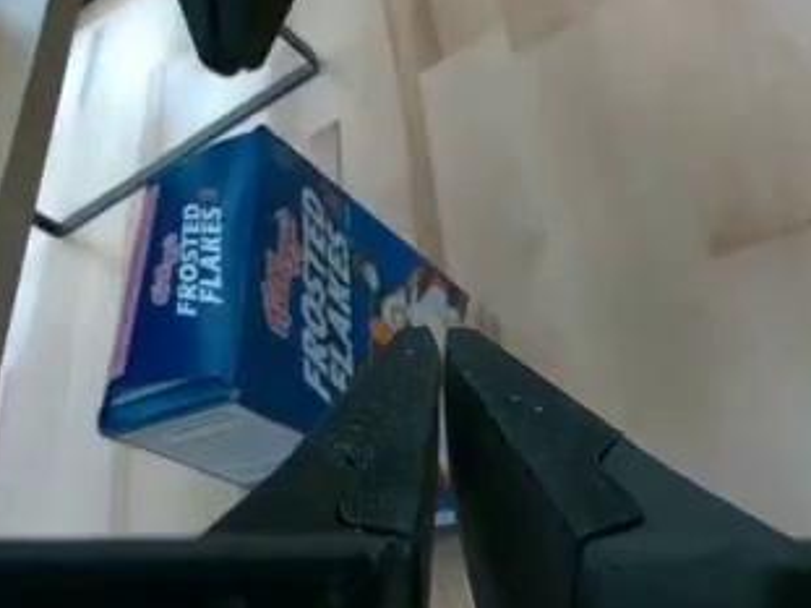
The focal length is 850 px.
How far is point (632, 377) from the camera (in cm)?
24.7
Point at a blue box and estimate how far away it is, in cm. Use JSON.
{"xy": [277, 283], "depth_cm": 19.2}
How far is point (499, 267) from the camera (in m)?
0.30
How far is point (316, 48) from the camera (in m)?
0.43
